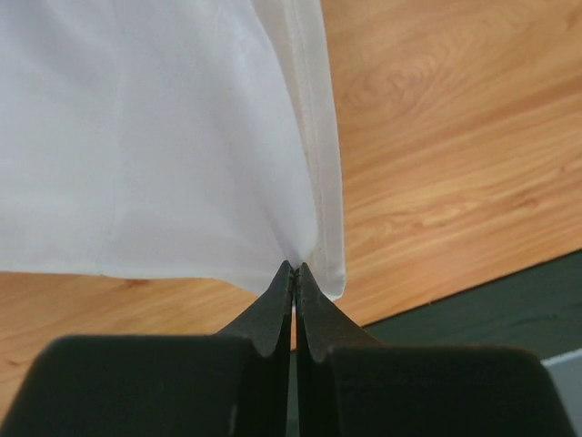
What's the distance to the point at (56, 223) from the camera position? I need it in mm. Estimated at 204 millimetres.
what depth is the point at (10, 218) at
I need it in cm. I'd say 19.9 centimetres.
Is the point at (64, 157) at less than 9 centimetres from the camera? no
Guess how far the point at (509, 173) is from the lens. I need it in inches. The point at (509, 173) sits about 8.4 inches away.
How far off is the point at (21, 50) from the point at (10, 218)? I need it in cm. It comes to 9.6 centimetres.
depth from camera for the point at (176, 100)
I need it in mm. Roughly 170 millimetres.
